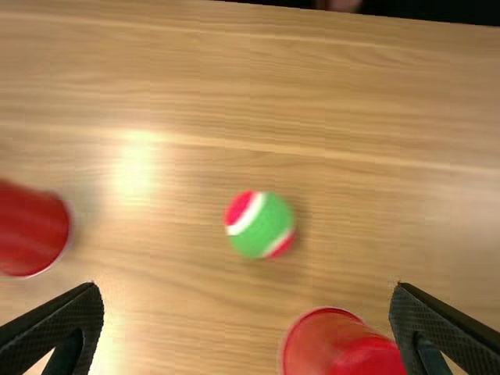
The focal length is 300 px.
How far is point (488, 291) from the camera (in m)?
0.302
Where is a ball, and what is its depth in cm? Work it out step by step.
Position in the image: (259, 219)
Opposite edges: (225, 224), (294, 224)
Apparent size = 294 - 225 = 69 px
Real size ≈ 6.4 cm
Depth = focal length * real size / apparent size = 300 * 6.4 / 69 = 27.8 cm
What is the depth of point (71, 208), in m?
0.333
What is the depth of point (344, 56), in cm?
40.5
